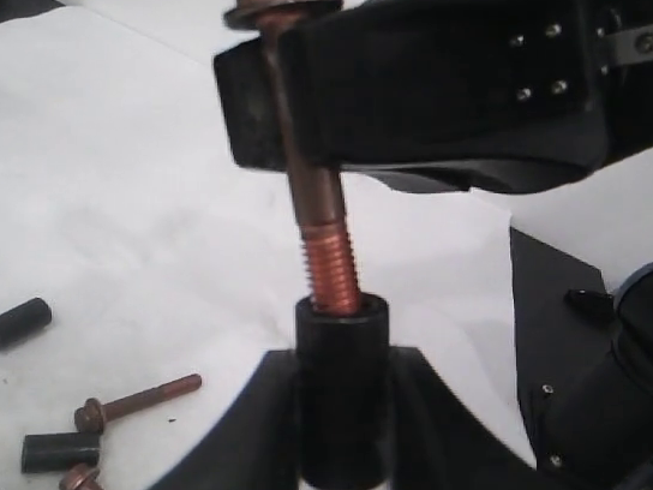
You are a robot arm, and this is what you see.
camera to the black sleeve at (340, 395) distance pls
4.1 in
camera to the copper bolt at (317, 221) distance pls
4.4 in
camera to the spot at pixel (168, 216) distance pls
18.3 in
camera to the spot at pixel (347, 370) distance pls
4.1 in
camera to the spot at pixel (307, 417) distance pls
4.2 in
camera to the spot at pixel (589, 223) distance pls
24.1 in
